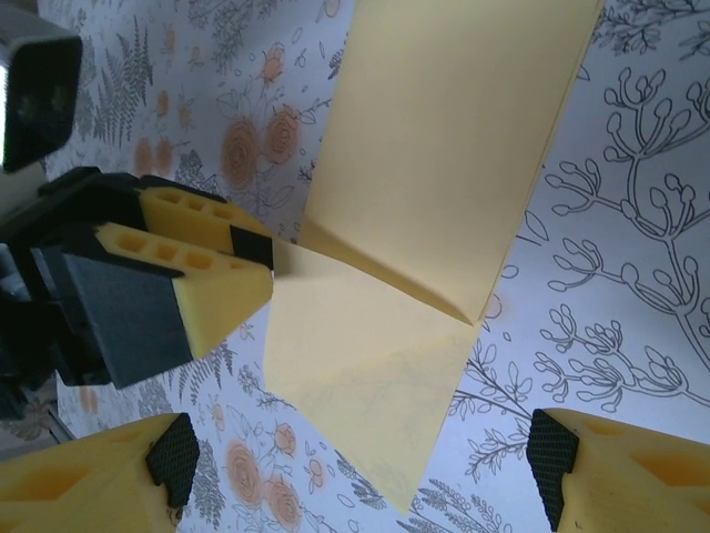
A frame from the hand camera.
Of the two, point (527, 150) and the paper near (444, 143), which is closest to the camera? Point (527, 150).
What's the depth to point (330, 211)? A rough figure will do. ~20 cm.
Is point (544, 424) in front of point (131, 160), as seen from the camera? Yes.
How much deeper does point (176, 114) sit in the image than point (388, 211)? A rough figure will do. ~13 cm.
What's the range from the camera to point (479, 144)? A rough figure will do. ~15 cm.
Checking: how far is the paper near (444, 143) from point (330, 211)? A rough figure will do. ~7 cm.
